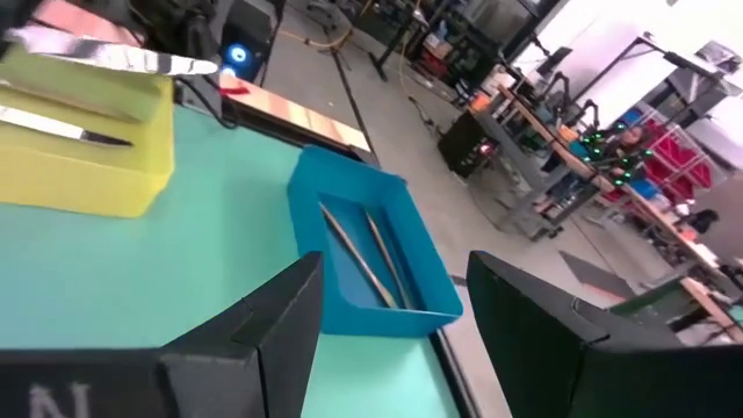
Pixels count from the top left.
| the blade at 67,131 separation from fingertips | 16.5 in |
